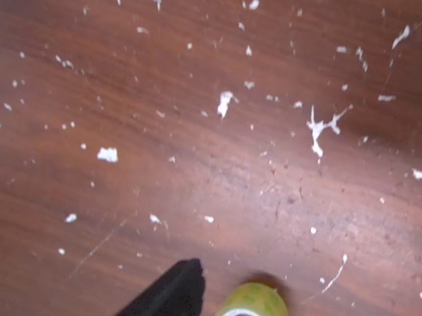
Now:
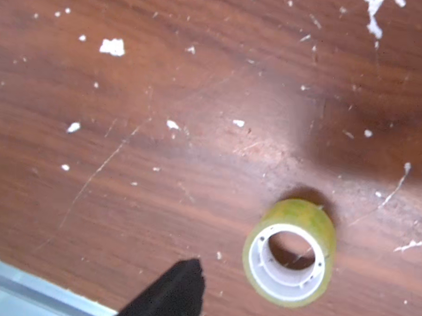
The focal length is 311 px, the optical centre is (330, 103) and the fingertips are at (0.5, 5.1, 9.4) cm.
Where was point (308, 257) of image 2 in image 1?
out of view
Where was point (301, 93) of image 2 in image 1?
[260, 197]
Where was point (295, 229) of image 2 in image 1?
[252, 313]
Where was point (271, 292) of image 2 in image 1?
out of view
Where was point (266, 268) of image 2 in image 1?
out of view
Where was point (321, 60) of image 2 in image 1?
[276, 172]
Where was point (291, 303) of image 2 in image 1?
out of view
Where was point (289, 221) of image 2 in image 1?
[246, 307]
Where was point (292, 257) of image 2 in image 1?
out of view
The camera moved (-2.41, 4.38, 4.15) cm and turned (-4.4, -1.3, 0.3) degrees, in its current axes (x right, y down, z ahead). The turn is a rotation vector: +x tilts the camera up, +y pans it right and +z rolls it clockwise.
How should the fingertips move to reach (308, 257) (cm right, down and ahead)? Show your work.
Same point in image 1: out of view, so can't triangulate
Depth by eye ≈ 15.9 cm
Right of the camera ≈ -1.1 cm
Down from the camera ≈ 7.4 cm
From the fingertips = (right, down, depth) − fingertips = (-1.1, 7.4, 15.9) − (0.5, 5.1, 9.4) = (-1.6, 2.3, 6.5) cm
Between the fingers? no
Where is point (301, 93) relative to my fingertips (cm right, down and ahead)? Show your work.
Same point in image 1: (260, 197)
Lens distortion: small, but non-square pixels can throw off triangulation
Depth by eye ≈ 15.1 cm
Right of the camera = (x − centre x) × depth / focal length = (301 − 330) × 15.1 / 311 = -1.4 cm
Down from the camera = (y − centre y) × depth / focal length = (93 − 103) × 15.1 / 311 = -0.5 cm
From the fingertips = (right, down, depth) − fingertips = (-1.4, -0.5, 15.1) − (0.5, 5.1, 9.4) = (-1.9, -5.6, 5.7) cm
Between the fingers? no
